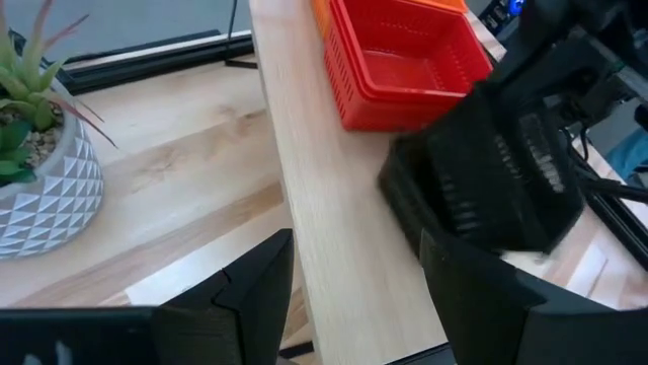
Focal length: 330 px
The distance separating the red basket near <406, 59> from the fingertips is 31.8 cm.
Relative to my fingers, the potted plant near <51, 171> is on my left.
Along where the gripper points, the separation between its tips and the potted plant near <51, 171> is 11.7 cm.
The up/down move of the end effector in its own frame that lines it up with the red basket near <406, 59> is 6.4 cm up.
